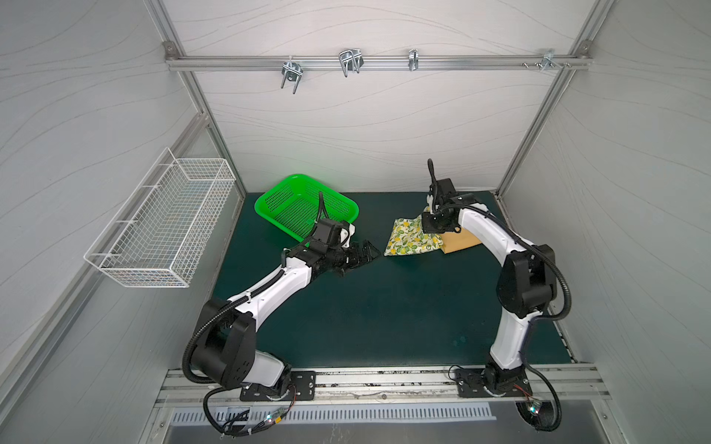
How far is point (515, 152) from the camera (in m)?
1.119
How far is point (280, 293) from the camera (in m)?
0.518
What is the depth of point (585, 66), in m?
0.815
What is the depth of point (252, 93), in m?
0.920
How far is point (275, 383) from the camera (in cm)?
63.5
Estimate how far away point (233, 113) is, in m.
0.967
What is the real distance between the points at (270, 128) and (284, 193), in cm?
27.6
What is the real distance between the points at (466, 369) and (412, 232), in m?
0.463
